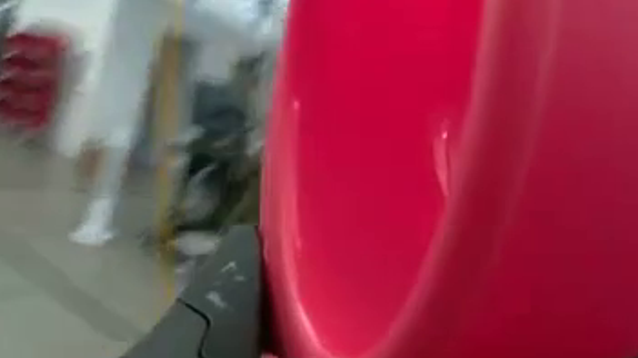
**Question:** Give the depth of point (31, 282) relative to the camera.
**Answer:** around 3.37 m

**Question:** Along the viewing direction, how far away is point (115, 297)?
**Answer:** around 3.59 m

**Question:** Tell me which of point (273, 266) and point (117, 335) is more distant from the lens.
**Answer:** point (117, 335)

